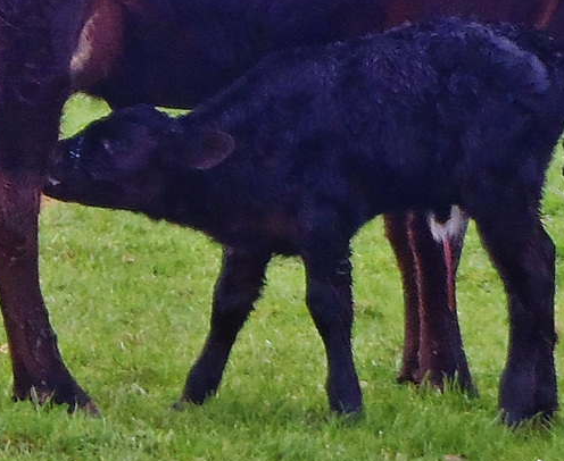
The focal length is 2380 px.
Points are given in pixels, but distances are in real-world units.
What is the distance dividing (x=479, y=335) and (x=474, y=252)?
11.0 feet

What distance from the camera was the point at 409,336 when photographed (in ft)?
35.9

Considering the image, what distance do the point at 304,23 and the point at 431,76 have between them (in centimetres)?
70

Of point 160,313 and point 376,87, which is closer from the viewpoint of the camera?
point 376,87

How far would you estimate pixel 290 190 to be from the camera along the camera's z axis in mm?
8937

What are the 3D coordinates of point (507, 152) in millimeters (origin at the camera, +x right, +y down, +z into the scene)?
(853, -294, 9009)

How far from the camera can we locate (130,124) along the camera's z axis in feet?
29.7

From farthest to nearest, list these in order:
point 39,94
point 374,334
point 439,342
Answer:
1. point 374,334
2. point 439,342
3. point 39,94

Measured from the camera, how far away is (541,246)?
367 inches

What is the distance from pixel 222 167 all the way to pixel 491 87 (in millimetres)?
1074

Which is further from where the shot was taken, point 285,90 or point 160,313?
point 160,313

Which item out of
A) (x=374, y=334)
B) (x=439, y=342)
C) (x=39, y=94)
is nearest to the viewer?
(x=39, y=94)

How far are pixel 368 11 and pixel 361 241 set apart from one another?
272 inches

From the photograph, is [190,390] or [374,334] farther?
[374,334]

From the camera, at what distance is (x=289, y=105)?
9138 millimetres

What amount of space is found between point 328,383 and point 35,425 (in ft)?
4.73

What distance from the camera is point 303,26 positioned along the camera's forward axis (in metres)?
9.54

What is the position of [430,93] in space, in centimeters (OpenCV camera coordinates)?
(56, -52, 906)

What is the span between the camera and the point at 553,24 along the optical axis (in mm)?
9858

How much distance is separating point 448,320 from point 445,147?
176 cm

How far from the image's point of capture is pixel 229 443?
26.4 ft

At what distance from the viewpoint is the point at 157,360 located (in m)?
10.9

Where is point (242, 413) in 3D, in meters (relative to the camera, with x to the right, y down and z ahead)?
(-0.15, 0.69, 8.97)
